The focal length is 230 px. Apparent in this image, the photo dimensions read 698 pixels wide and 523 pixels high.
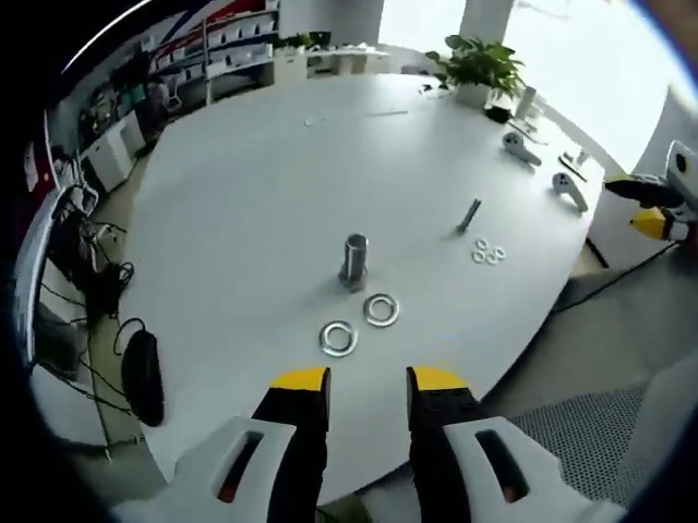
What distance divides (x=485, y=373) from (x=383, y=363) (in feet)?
0.37

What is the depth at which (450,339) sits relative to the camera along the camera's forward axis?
0.720 ft

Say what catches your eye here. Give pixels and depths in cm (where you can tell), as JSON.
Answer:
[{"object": "potted plant", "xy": [481, 67]}, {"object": "thick threaded stud", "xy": [353, 259], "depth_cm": 20.3}, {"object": "white table", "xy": [251, 196], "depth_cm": 31.0}]

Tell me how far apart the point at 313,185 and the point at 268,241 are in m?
0.12

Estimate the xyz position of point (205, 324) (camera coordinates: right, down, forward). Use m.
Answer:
(-0.174, 0.063, 0.203)

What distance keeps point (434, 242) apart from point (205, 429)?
34.5cm

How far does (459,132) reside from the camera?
51.6cm

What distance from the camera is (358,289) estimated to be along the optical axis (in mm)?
241

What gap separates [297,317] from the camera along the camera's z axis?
0.22m

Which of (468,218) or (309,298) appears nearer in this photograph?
(309,298)

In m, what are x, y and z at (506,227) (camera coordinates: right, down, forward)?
(0.228, -0.063, 0.320)

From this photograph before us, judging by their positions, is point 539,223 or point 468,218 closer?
point 468,218

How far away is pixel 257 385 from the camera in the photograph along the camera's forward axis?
180 millimetres

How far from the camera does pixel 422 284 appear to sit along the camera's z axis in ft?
0.82

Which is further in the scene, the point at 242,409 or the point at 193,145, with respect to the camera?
the point at 193,145

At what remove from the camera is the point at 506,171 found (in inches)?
16.85

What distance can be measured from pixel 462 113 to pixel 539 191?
42.8 cm

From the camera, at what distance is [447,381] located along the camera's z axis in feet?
0.27
